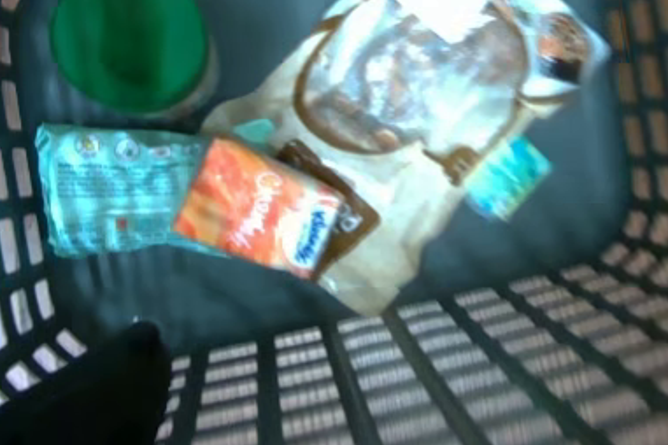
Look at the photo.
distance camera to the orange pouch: 27.8 cm
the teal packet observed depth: 29.7 cm
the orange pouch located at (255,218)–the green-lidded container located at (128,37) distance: 10.0 cm
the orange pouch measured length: 7.1 cm
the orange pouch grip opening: 4.9 cm
